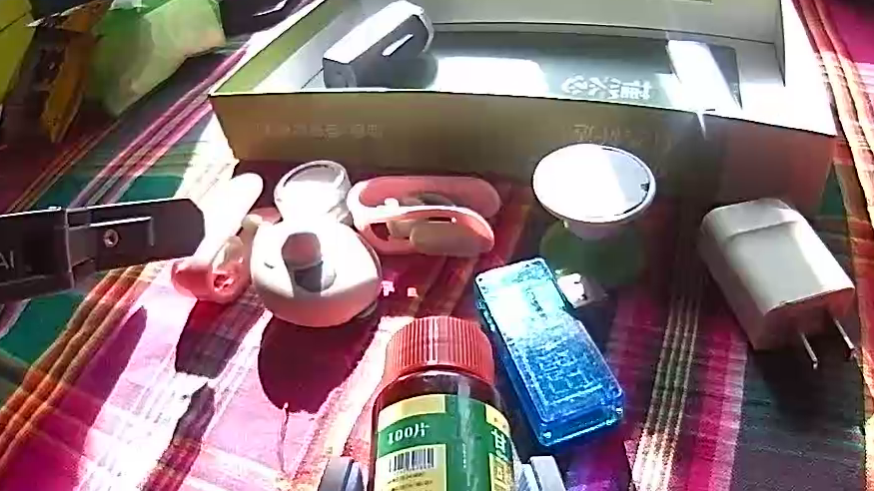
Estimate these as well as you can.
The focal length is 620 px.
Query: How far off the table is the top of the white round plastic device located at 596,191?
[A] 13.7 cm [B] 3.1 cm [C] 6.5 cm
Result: [B]
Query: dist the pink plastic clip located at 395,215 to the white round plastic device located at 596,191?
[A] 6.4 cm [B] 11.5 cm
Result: [A]
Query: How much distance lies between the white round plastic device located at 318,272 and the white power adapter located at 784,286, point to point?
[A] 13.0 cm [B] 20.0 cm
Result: [A]
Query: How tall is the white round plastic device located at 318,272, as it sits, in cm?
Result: 2.6 cm
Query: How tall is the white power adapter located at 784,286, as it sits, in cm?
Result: 2.0 cm
